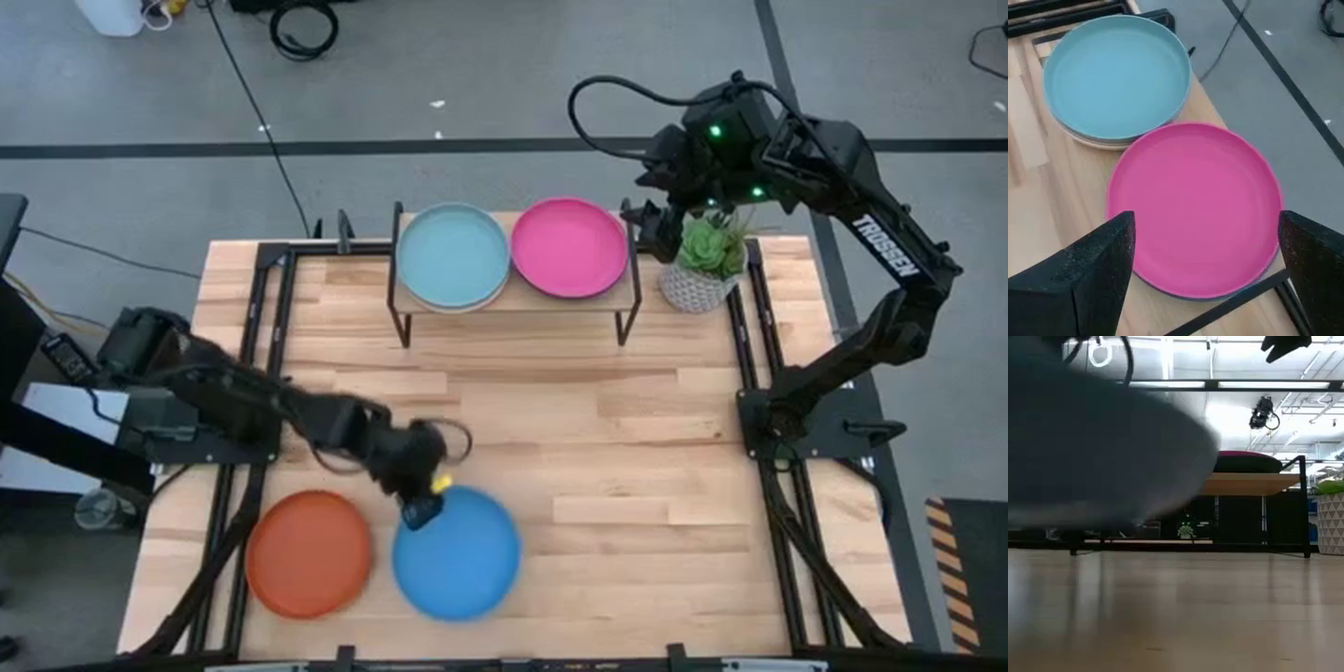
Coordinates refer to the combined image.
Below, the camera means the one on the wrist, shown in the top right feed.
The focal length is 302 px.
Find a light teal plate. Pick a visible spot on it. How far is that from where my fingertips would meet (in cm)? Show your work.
Where the fingertips would meet: pixel (1212, 220), depth ~ 10.9 cm
Light teal plate: pixel (1115, 75), depth ~ 40.7 cm
Forward = object depth - fingertip depth = 40.7 - 10.9 = 29.8 cm
Right of the fingertips ~ -10.2 cm
Down from the fingertips ~ -14.5 cm
Total distance = sqrt(forward**2 + right**2 + down**2) = sqrt(29.8**2 + (-10.2)**2 + (-14.5)**2) = 34.7 cm
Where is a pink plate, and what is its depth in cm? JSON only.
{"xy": [1194, 207], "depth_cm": 35.6}
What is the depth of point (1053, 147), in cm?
53.8
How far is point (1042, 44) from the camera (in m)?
0.630
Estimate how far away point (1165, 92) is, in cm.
39.9
